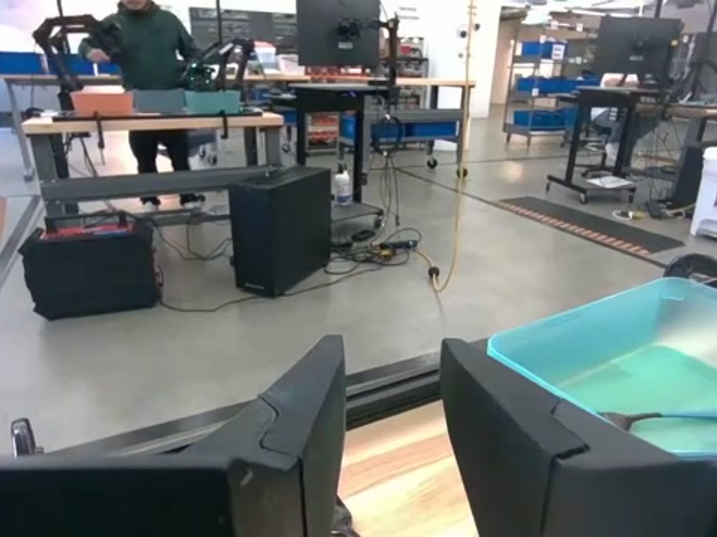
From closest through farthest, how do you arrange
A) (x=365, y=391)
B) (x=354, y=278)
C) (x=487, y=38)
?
(x=365, y=391), (x=354, y=278), (x=487, y=38)

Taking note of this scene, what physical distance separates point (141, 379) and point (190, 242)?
4.813 feet

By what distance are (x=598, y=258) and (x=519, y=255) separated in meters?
0.491

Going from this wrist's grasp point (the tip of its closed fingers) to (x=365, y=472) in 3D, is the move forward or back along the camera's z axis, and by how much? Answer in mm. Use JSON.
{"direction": "forward", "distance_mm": 200}

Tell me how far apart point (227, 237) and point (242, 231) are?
86.1cm

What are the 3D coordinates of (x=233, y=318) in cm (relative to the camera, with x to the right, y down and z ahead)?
(-58.7, 23.6, 226.1)

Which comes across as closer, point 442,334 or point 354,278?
point 442,334

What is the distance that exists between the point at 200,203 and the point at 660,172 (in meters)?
3.994

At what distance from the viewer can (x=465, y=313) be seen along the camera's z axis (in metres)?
2.367

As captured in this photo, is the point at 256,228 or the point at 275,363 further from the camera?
the point at 256,228

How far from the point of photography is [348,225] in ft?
11.237

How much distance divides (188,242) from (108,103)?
1.281 m

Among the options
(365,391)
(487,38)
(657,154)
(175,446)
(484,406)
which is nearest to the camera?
(484,406)

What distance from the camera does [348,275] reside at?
9.041 feet

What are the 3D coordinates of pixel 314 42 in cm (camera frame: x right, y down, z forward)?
(-26.1, -133.0, 284.3)

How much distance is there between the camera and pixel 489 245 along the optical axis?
127.75 inches

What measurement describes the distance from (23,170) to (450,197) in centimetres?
404.4

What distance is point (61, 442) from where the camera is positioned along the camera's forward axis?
1.502 metres

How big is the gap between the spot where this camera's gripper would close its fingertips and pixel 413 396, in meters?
0.274

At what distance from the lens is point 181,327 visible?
2.176 meters

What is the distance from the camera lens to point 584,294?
259.5cm

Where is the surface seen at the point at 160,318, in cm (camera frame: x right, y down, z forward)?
(-92.8, 23.5, 224.2)

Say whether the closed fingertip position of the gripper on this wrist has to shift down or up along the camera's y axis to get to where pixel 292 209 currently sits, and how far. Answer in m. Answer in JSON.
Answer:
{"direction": "up", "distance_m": 0.313}

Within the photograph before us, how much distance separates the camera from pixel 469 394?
8.6 centimetres

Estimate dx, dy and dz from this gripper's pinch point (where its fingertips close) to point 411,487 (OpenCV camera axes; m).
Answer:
(0.025, 0.116, 0.190)

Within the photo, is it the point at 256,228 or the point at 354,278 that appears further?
the point at 354,278

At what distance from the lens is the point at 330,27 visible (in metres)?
2.887
